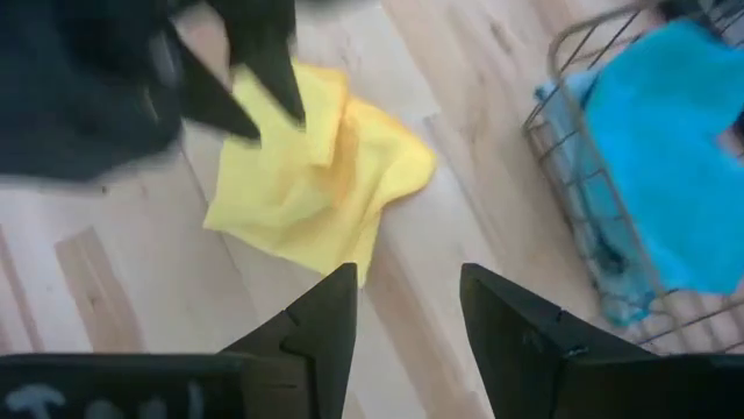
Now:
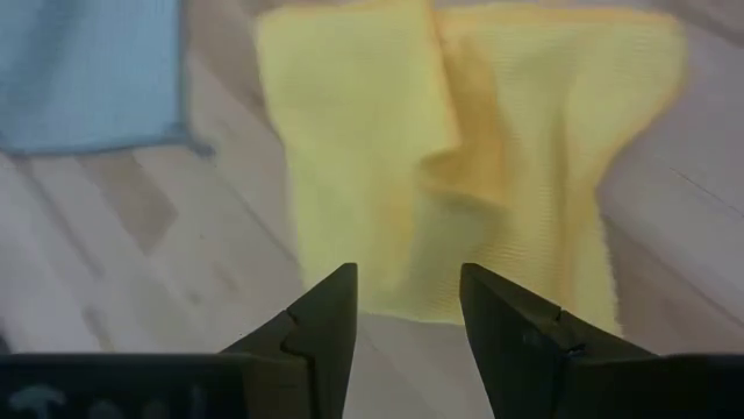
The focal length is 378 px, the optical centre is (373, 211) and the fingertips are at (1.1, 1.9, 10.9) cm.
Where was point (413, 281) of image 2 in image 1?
[279, 225]
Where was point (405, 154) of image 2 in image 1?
[302, 158]
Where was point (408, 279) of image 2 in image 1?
[276, 223]
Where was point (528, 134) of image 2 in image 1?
[363, 176]
